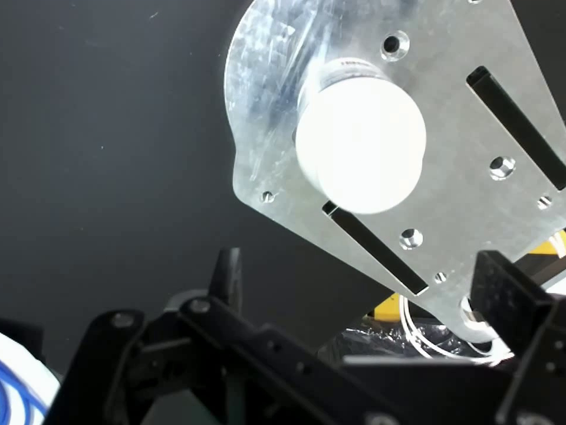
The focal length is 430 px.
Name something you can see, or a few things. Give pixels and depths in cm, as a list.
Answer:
- slotted silver plate (453, 136): 25.8 cm
- black table (76, 148): 29.1 cm

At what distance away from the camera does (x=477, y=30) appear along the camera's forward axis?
0.765 feet

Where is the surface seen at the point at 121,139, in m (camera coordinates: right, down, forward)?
(-0.108, -0.048, 0.287)

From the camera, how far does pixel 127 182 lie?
0.30m

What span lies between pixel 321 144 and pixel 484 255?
75mm

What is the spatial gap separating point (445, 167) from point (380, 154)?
4.50 inches

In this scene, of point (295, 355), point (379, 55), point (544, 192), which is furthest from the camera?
point (544, 192)

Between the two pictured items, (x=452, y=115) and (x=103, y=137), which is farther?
(x=103, y=137)

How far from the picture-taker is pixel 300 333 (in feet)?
1.16

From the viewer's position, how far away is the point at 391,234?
0.29 metres

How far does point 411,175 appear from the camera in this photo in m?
0.17

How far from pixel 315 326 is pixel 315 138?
208mm

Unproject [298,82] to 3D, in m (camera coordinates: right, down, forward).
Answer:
(0.009, -0.075, 0.248)

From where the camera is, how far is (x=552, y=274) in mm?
306

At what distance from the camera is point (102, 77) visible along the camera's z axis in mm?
270

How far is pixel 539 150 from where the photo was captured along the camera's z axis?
0.852ft

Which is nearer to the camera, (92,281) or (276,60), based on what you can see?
(276,60)

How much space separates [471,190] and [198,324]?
22.0 centimetres
